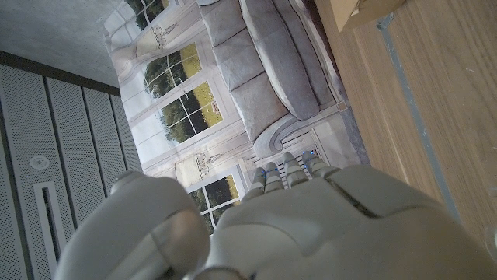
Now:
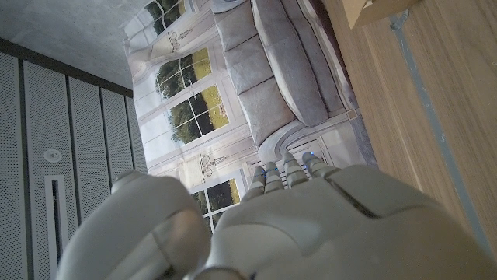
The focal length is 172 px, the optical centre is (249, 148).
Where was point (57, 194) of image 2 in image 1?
[49, 201]
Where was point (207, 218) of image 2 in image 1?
[207, 214]
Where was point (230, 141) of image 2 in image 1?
[225, 138]
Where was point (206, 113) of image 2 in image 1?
[199, 111]
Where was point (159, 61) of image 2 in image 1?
[145, 59]
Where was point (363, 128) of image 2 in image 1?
[353, 119]
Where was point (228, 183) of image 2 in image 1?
[226, 179]
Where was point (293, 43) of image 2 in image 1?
[282, 37]
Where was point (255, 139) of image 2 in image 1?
[250, 135]
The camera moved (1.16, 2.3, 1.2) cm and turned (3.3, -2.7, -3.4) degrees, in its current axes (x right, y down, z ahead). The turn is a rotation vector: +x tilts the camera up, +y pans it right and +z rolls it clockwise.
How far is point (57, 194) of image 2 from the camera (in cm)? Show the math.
In image 1: (49, 201)
Lens distortion: small
With the camera's turn undone = (49, 201) rotated by (-3.3, 2.7, 3.4) degrees = (61, 198)
Disparity in x = 61 − 57 = 4 px, too small to triangulate
Depth ≈ 98.0 cm
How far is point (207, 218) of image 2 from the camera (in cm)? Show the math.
In image 1: (207, 214)
Lens distortion: small, but non-square pixels can throw off triangulation
Depth ≈ 63.3 cm
